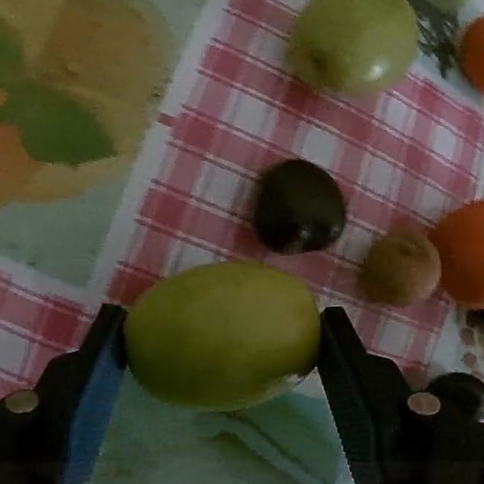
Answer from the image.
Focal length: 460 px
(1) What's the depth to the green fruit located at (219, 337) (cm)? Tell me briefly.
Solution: Approximately 9.6 centimetres.
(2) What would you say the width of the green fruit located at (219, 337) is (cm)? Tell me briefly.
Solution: It's about 4.6 centimetres across.
